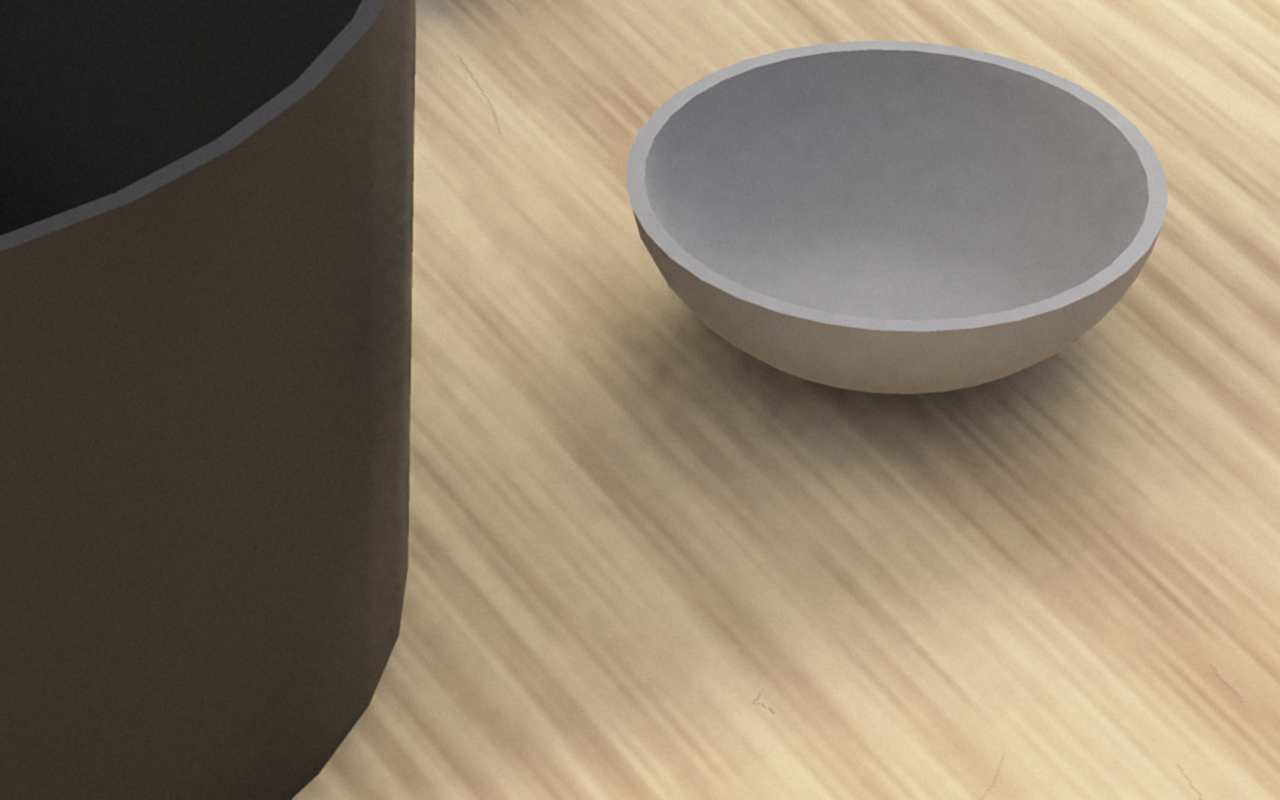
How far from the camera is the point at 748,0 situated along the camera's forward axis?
0.827m

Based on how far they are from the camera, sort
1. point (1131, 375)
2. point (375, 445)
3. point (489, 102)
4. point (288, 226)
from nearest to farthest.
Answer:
point (288, 226), point (375, 445), point (1131, 375), point (489, 102)

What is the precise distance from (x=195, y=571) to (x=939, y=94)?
0.210m

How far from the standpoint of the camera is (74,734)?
1.959 feet

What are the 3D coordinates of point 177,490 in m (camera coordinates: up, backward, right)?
(-0.012, -0.588, -0.060)

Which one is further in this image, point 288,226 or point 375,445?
point 375,445

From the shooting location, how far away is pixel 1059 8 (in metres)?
0.826

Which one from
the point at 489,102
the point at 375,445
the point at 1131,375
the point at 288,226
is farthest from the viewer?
the point at 489,102

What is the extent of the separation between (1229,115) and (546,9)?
0.125 meters

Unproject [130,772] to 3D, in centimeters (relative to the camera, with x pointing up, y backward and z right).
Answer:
(-5.0, -60.8, -6.8)

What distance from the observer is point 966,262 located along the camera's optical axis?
0.750m

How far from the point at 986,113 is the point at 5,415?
0.807 ft

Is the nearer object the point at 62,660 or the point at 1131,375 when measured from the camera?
the point at 62,660

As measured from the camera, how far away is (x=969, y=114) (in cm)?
76.1

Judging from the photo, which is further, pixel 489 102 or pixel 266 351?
pixel 489 102

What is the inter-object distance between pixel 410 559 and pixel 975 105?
13.8cm

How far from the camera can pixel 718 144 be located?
0.752m

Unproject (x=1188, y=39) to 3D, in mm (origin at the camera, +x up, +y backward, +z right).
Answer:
(65, -818, 99)

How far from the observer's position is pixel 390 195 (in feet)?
2.030

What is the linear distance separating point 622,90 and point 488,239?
0.053m

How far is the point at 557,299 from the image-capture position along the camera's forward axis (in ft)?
2.448

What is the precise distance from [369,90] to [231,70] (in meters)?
0.116

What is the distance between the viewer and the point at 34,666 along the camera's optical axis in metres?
0.586
